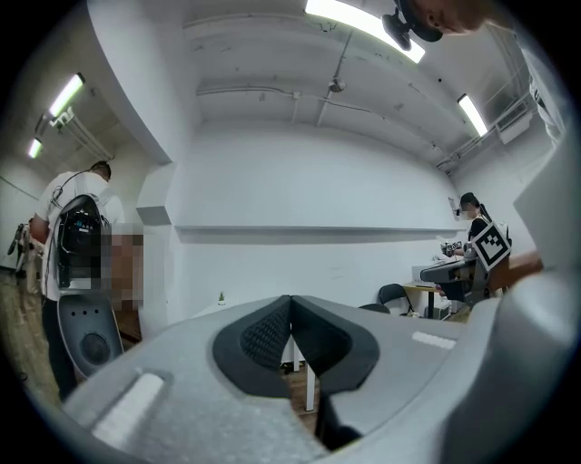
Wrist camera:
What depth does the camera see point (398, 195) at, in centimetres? The camera is 170.4 cm from point (398, 195).
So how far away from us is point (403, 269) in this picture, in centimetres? That's 157.7 cm.
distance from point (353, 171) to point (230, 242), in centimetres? The distance is about 176.2 cm.
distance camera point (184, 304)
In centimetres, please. 112.3 cm from the camera.
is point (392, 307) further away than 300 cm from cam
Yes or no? No
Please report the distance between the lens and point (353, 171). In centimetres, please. That's 165.5 cm.
